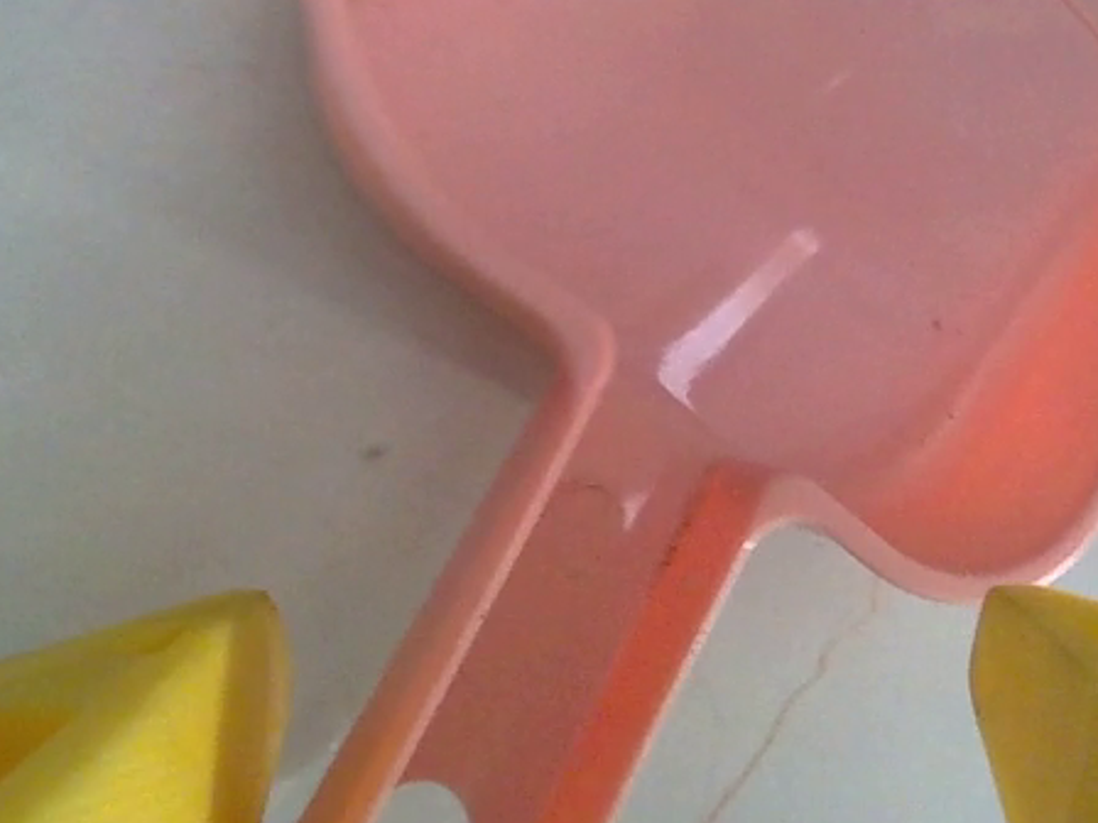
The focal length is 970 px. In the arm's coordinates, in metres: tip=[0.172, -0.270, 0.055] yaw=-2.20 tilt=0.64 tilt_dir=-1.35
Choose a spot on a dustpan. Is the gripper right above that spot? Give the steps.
Dustpan: pixel (761, 111)
Where the gripper would land: (502, 547)
Error right in the image ≈ 0.042 m
Error up in the image ≈ 0.061 m
Image right, in the arm's axes = (cos(yaw), sin(yaw)) = (cos(-2.20), sin(-2.20)) = (-0.589, -0.808)
Image up, in the arm's axes = (-sin(yaw), cos(yaw)) = (0.808, -0.589)
Move = error right * image right + error up * image up = 0.042 * (-0.589, -0.808) + 0.061 * (0.808, -0.589) = (0.025, -0.070) m
New position = tip + move = (0.172, -0.270) + (0.025, -0.070) = (0.197, -0.340) m
Distance to move = sqrt(0.025^2 + (-0.070)^2) = 0.074 m
Lined up (within 0.02 m)? 0.074 >= 0.02, so no
